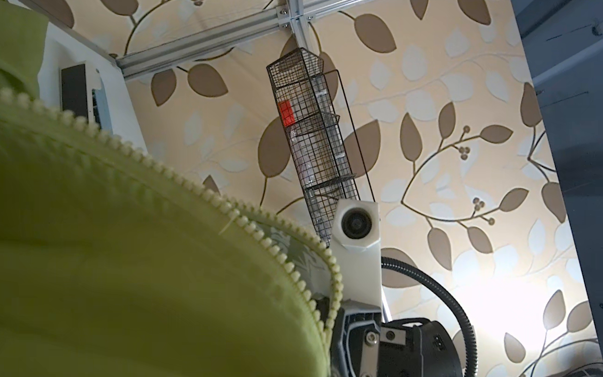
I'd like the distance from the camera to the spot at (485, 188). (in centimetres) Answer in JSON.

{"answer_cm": 74.8}

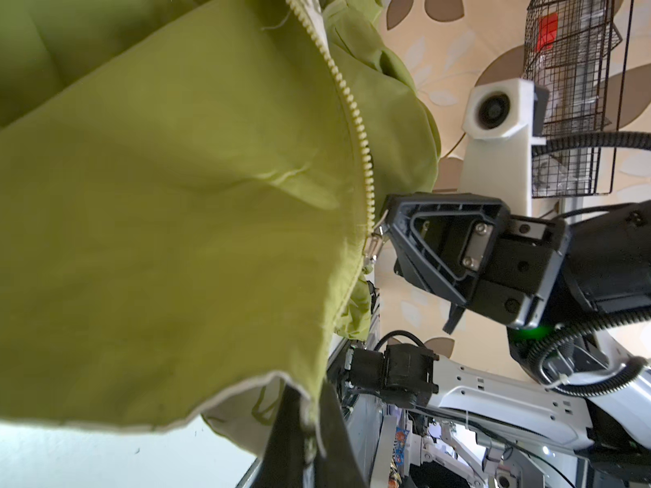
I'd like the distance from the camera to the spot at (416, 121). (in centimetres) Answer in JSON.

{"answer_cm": 29.8}

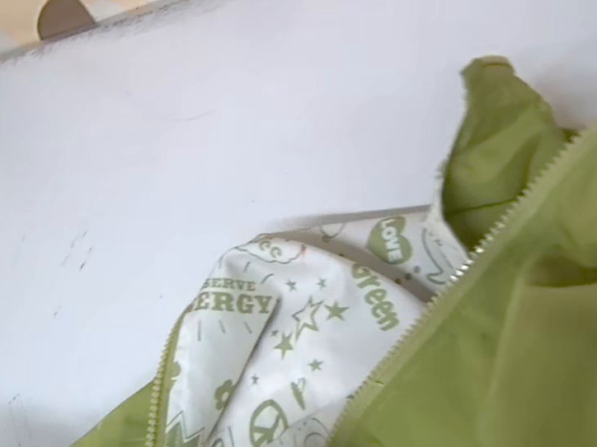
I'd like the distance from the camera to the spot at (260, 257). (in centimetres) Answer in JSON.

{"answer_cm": 31.5}

